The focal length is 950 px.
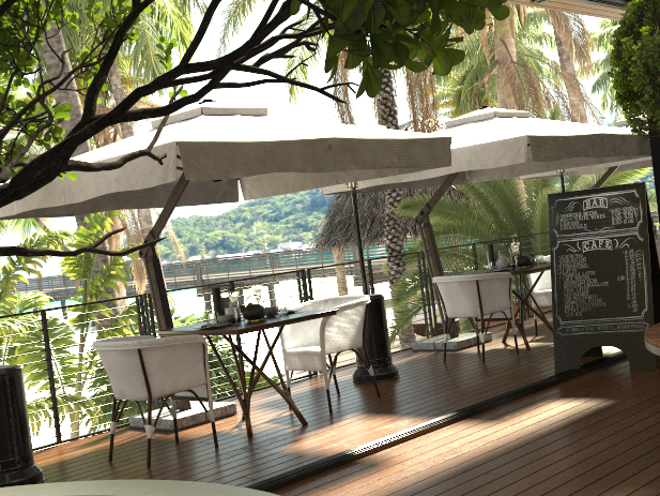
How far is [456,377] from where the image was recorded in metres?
7.71

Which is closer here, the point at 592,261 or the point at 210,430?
the point at 210,430

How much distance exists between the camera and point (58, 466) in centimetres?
620

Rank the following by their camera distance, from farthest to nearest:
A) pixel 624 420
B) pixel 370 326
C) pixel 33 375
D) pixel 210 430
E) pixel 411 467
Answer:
pixel 33 375 → pixel 370 326 → pixel 210 430 → pixel 624 420 → pixel 411 467

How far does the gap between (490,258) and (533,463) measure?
14.7 feet

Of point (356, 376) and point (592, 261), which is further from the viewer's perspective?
point (356, 376)

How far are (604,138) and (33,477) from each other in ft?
17.8

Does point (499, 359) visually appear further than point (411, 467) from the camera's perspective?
Yes

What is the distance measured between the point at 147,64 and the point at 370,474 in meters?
21.3

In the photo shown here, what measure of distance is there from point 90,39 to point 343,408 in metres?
23.5

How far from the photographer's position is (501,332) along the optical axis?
10.3 meters

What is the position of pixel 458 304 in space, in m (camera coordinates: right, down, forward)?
(1.14, 0.51, 8.42)

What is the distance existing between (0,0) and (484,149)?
589cm

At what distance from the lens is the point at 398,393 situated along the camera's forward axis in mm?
7305

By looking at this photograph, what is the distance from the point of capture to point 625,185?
7301mm

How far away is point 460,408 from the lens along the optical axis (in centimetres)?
643

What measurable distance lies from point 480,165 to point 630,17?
10.5 ft

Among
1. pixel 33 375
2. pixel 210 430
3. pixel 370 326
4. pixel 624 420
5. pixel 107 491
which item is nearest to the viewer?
pixel 107 491

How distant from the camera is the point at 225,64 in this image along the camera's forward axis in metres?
1.51

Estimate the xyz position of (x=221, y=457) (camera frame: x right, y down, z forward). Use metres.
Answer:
(-0.66, 1.29, 5.85)

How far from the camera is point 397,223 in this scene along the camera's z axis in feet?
53.6

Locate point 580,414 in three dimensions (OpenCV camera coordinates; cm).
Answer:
(154, 102, 581)

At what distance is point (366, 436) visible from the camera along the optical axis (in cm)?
593
